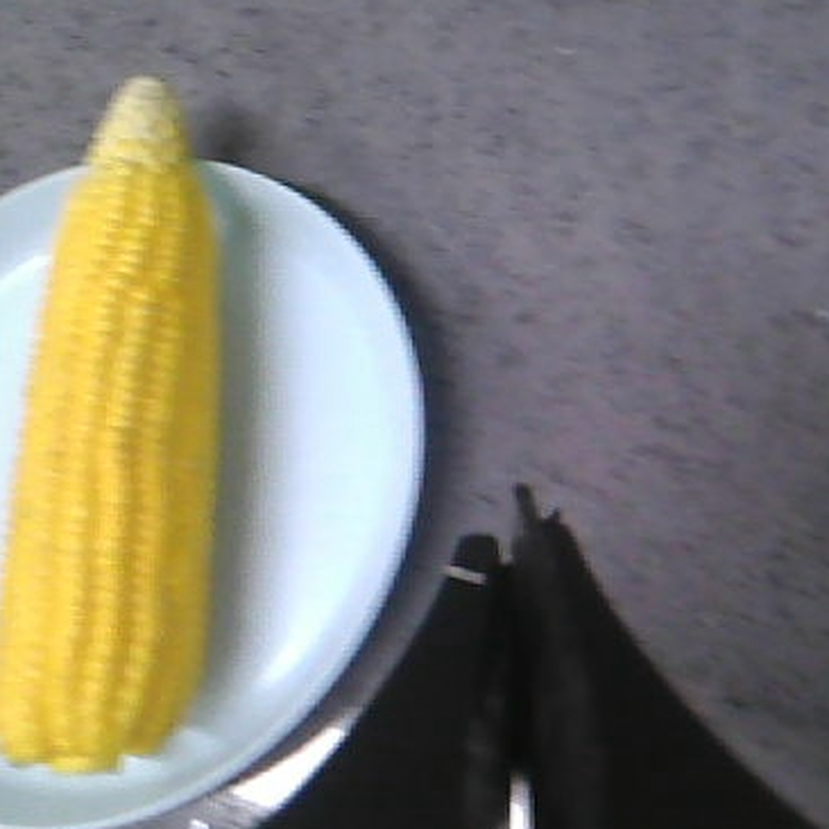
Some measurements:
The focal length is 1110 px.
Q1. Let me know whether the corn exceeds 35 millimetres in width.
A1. Yes.

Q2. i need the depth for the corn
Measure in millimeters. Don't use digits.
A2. Two hundred sixty-five millimetres.

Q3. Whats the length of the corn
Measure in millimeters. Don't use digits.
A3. One hundred eighty millimetres.

